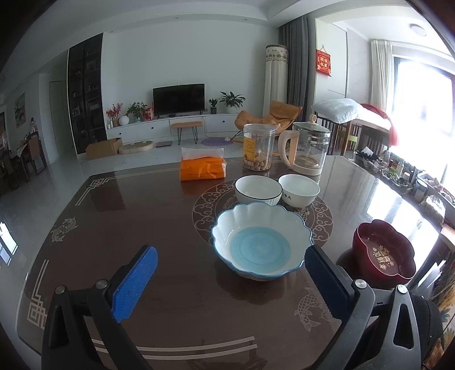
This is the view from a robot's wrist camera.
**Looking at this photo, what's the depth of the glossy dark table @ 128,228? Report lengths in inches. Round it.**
14 in from the camera.

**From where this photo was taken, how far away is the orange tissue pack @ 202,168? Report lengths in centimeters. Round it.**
The camera is 54 cm from the orange tissue pack @ 202,168.

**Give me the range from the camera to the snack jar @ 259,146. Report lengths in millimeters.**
576 mm from the camera.

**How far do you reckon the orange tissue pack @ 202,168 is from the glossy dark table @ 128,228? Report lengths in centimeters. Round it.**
~29 cm

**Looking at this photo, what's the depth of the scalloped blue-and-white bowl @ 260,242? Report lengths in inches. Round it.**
It's 13 in away.

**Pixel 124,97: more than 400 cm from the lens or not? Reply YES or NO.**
NO

